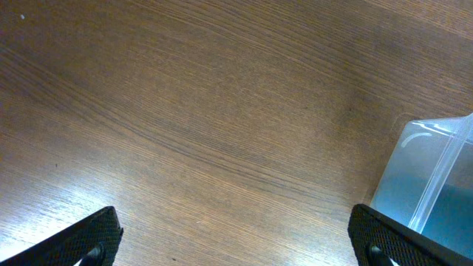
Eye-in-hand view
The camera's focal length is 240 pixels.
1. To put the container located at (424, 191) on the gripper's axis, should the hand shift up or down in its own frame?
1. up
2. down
2
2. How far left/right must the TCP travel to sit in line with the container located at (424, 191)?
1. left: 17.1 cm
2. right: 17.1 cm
2
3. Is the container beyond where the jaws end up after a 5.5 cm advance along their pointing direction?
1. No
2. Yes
2
